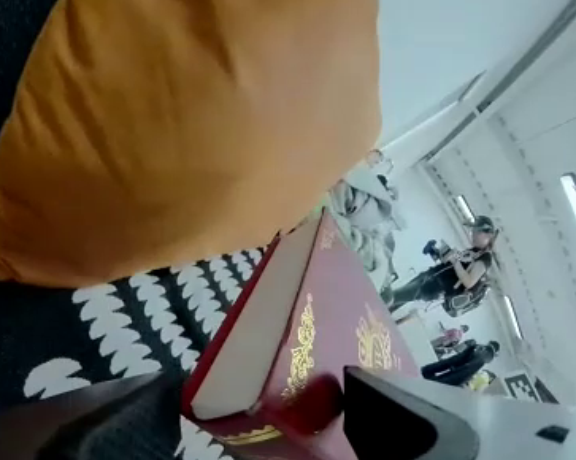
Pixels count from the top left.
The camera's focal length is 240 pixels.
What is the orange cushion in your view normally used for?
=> It is normally used for resting or leaning against comfortably.
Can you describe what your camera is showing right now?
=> A tilted view shows a red hardcover book with gold decoration by my gripper, an orange cushion on a black and white patterned fabric, and people in a bright white room behind, one of them holding a camera.
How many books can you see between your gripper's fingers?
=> Just one.
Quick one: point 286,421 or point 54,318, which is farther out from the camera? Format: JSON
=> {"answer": "point 54,318"}
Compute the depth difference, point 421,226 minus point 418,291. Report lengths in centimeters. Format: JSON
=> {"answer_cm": 236.9}
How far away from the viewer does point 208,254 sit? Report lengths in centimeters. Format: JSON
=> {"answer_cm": 31.5}
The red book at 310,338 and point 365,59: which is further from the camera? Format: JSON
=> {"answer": "point 365,59"}
